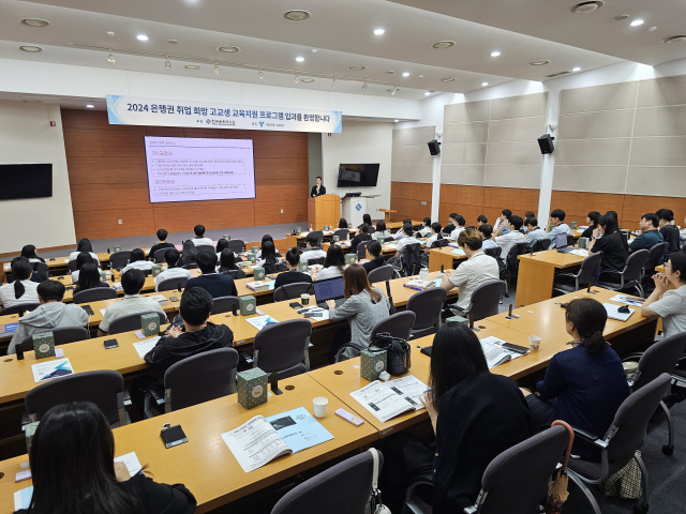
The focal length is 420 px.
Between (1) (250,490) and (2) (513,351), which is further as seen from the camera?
(2) (513,351)

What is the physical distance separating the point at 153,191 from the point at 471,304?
9889 mm

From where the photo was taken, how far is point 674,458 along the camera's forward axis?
296cm

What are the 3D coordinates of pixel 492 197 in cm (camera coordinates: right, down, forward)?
(412, -164, 1148)

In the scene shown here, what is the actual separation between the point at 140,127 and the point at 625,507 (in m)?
12.0

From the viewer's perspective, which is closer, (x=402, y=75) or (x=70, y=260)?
(x=70, y=260)

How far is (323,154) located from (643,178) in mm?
8469

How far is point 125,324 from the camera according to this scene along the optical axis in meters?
3.65

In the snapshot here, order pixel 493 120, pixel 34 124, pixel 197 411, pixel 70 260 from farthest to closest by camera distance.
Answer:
1. pixel 493 120
2. pixel 34 124
3. pixel 70 260
4. pixel 197 411

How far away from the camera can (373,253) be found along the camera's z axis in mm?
5449

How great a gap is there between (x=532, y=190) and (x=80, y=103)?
1088cm

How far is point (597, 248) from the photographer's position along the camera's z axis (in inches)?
230

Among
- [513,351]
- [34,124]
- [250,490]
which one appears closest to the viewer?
[250,490]

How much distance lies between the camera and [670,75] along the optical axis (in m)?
7.89

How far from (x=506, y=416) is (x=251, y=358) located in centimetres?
250

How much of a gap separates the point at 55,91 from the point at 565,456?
397 inches

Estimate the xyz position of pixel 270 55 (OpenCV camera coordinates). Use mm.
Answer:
(-1379, -3851, 7938)

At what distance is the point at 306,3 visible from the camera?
17.1 ft

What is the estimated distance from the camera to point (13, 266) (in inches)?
178

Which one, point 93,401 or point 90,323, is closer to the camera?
point 93,401

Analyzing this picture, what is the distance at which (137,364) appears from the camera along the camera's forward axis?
2908 mm

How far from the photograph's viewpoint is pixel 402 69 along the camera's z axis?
30.0 feet

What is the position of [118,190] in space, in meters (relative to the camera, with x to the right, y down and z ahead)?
(-5.97, -1.78, 11.06)
